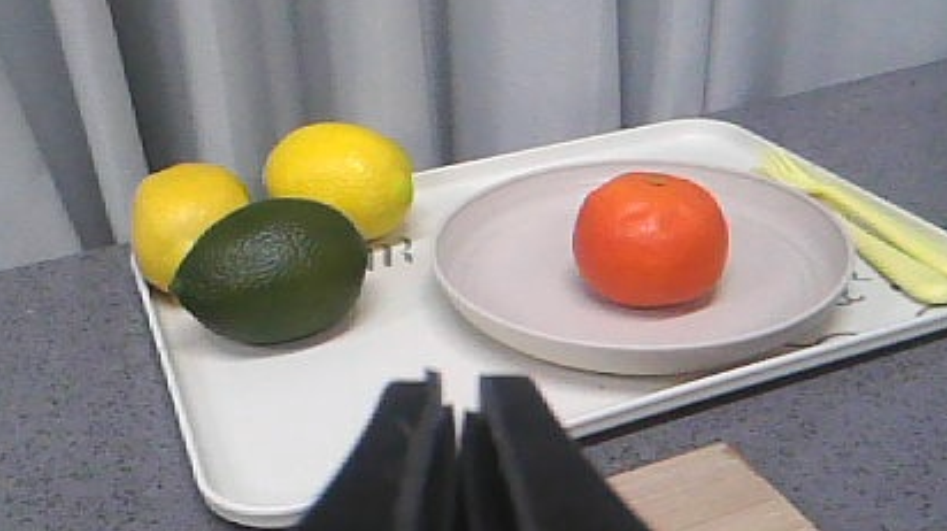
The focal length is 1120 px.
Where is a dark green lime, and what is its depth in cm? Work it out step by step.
Location: (274, 274)
Edge pixels: (217, 332), (337, 212)
Apparent span = sqrt((337 - 217)**2 + (332 - 212)**2) = 170 px
Real span ~ 7.5 cm
Distance from the camera = focal length * real span / apparent span = 1120 * 7.5 / 170 = 49.4 cm
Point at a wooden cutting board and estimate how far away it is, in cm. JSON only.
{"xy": [709, 504], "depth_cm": 38.5}
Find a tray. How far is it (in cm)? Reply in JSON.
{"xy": [274, 417], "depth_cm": 46.8}
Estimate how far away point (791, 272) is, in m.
0.555
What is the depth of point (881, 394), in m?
0.464
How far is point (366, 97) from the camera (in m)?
0.684
